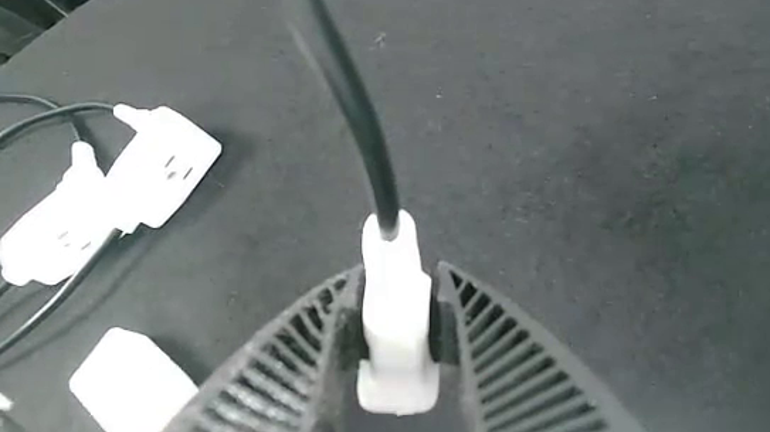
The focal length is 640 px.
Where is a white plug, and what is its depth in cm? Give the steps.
Location: (392, 309)
Edge pixels: (362, 313), (428, 313)
Size in the image = 428 − 362 = 66 px
True size ≈ 1.3 cm
Distance = focal length × true size ÷ size in the image = 640 × 1.3 ÷ 66 = 12.6 cm
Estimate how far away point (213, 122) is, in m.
0.306
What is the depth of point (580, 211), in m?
0.234
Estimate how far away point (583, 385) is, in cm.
9.5
